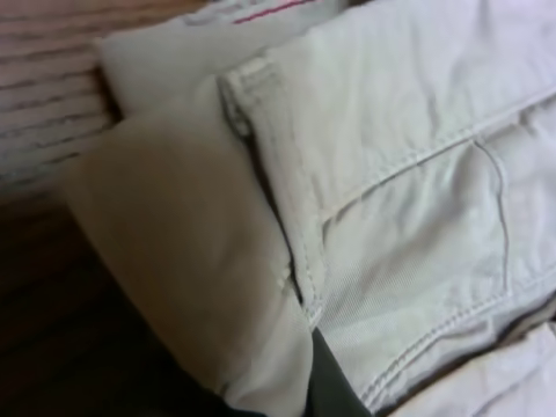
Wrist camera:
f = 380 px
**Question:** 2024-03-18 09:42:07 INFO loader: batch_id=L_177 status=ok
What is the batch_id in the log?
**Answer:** L_177

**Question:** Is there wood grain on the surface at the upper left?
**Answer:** Yes, the surface there shows wood grain.

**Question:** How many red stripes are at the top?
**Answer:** Just one.

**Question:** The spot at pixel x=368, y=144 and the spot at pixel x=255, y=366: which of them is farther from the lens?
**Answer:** spot at pixel x=368, y=144

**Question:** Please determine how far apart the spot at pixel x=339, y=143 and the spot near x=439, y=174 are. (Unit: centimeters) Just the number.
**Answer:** 3.4

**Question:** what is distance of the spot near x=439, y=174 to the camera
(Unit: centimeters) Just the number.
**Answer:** 10.9

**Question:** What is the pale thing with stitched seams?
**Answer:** It is a piece of folded cloth, likely a garment.

